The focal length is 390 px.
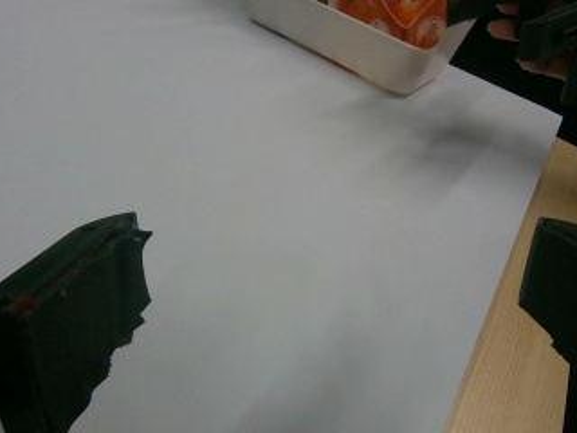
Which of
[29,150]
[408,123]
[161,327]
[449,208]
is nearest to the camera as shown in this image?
[161,327]

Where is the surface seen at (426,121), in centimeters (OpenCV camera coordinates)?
(13.3, -9.1, 37.3)

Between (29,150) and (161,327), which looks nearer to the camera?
(161,327)

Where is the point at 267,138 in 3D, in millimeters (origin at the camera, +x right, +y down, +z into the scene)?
(-15, -57, 285)

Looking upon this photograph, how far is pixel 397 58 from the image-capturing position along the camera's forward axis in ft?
1.215

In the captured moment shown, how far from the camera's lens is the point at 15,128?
22.7cm

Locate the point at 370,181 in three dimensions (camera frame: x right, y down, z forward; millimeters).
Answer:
(58, -25, 278)

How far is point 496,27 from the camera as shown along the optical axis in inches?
12.03

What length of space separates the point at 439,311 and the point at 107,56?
1.002ft

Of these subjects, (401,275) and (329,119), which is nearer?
(401,275)

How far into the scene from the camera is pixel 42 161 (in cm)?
21.3

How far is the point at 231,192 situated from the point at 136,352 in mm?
109

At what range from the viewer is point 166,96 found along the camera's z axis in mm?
292

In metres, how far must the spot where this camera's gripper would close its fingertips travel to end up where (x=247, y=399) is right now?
0.077

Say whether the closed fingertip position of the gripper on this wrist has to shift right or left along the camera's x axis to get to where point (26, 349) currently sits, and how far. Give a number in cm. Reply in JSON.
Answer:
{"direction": "left", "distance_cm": 4.9}

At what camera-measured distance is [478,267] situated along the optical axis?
23.8 centimetres

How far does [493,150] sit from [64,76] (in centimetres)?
36.4

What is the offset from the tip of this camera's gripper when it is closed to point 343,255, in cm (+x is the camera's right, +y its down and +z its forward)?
(1.9, 1.4, 10.5)

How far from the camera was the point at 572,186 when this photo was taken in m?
0.396

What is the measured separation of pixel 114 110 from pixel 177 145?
52mm

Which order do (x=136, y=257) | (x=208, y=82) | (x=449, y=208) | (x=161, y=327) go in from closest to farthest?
(x=136, y=257) → (x=161, y=327) → (x=449, y=208) → (x=208, y=82)

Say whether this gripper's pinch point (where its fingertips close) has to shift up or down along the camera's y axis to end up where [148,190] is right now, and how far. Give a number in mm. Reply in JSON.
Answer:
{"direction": "up", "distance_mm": 22}

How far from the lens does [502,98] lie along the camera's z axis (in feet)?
1.580

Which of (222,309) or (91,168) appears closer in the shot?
(222,309)

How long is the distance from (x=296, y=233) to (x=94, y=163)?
12.1 cm

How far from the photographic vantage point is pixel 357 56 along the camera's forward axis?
1.289 ft

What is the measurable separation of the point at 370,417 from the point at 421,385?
31 mm
